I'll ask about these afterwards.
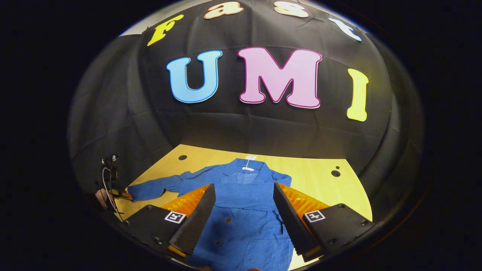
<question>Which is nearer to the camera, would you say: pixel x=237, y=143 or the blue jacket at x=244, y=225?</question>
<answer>The blue jacket at x=244, y=225</answer>
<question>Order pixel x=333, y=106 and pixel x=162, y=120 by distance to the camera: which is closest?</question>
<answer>Pixel x=333, y=106</answer>
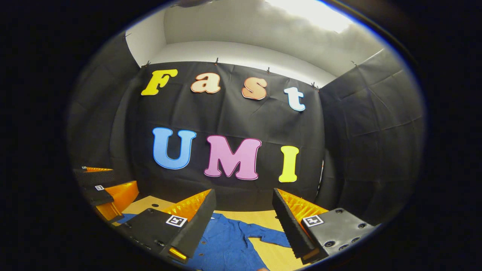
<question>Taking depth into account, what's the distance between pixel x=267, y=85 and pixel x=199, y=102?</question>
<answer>About 23.1 inches</answer>
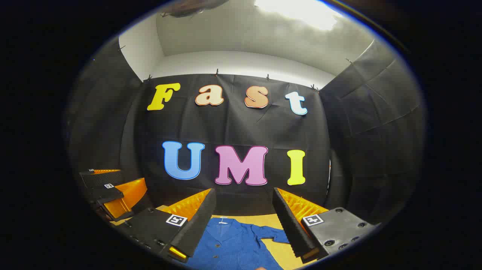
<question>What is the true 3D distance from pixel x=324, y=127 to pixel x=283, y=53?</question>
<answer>About 81.1 inches</answer>
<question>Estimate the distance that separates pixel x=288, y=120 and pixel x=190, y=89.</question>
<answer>About 36.3 inches</answer>
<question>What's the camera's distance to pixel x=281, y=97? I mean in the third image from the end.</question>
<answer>About 18.7 inches</answer>
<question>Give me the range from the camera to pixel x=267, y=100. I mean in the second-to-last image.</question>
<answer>About 35.7 inches</answer>
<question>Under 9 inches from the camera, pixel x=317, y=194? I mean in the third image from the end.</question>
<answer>No</answer>
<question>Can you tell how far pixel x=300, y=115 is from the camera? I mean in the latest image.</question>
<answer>About 37.8 inches</answer>
